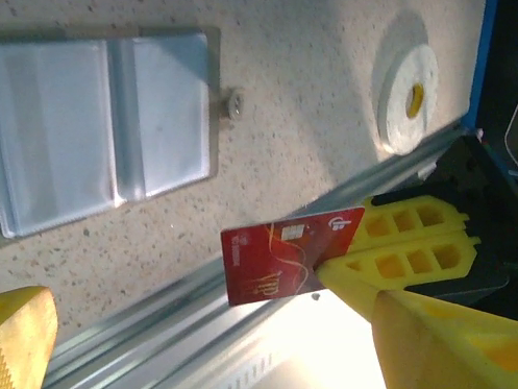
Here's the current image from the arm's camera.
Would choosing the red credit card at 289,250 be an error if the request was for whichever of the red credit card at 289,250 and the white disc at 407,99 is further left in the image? No
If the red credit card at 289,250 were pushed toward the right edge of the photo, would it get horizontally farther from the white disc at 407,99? No
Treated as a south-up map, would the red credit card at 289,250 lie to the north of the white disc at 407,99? Yes
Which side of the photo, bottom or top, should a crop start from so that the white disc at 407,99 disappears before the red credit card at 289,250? Top
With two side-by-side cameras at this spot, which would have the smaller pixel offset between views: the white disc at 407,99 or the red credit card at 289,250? The white disc
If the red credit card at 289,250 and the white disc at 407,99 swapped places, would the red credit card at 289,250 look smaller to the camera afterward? Yes
